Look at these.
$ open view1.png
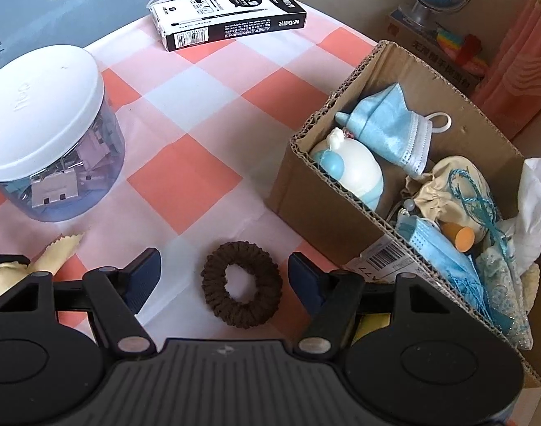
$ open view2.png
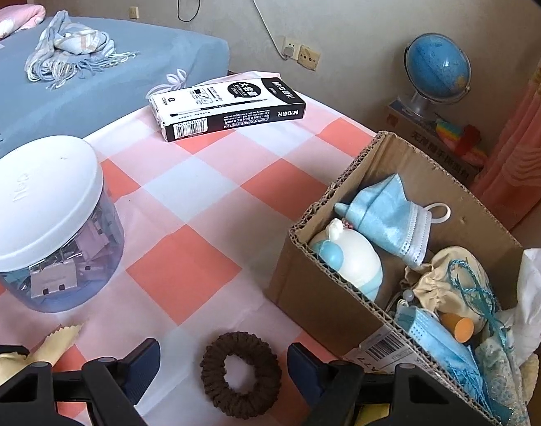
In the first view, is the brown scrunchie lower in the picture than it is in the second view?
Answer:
no
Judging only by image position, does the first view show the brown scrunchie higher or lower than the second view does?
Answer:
higher
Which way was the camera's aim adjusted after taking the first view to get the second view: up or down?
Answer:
up
